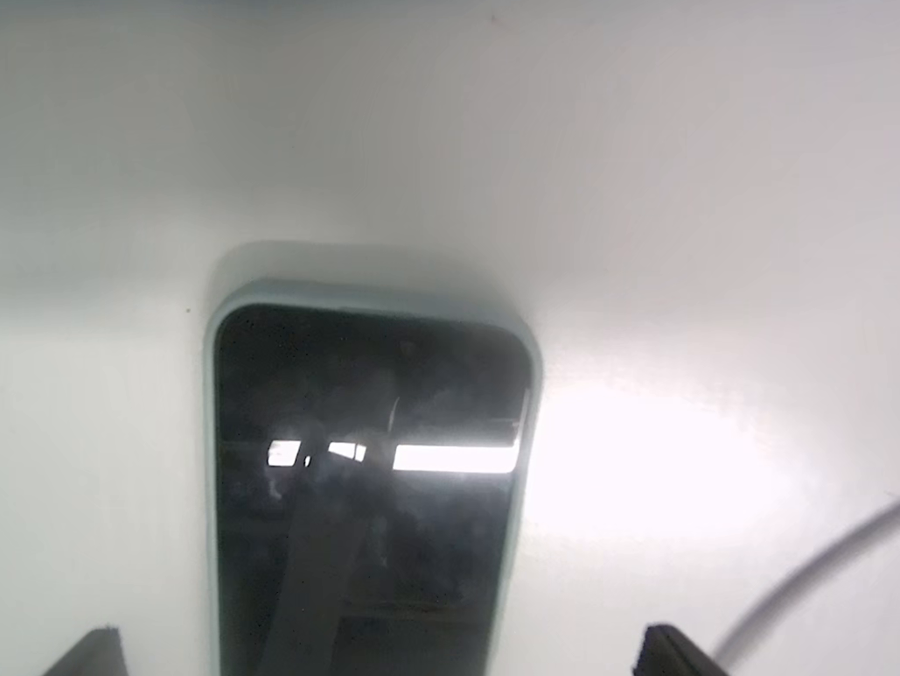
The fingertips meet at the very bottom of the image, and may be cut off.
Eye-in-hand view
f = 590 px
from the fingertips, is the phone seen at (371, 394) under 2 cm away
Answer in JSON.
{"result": false}
